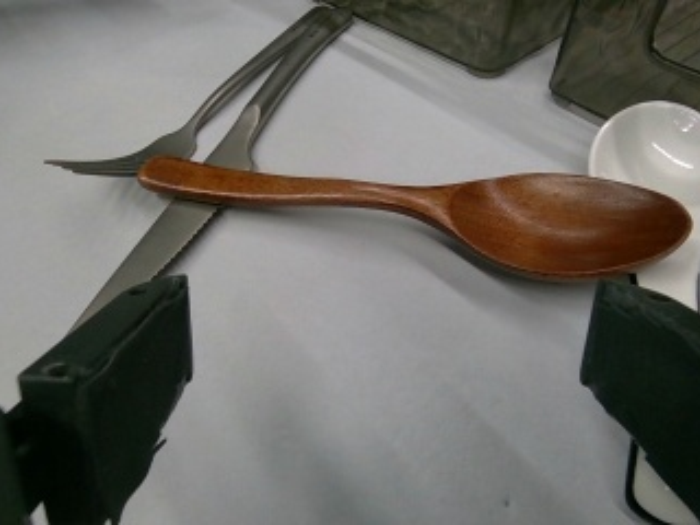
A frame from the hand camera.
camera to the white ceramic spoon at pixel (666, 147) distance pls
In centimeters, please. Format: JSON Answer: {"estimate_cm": 16}
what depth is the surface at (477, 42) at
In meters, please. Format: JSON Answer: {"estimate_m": 0.22}
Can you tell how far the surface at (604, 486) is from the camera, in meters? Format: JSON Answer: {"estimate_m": 0.11}
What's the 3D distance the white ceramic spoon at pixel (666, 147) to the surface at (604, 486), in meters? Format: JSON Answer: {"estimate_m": 0.12}
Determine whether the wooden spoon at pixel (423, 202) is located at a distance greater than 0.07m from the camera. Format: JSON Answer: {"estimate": true}
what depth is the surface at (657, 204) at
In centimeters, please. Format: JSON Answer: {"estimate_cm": 14}
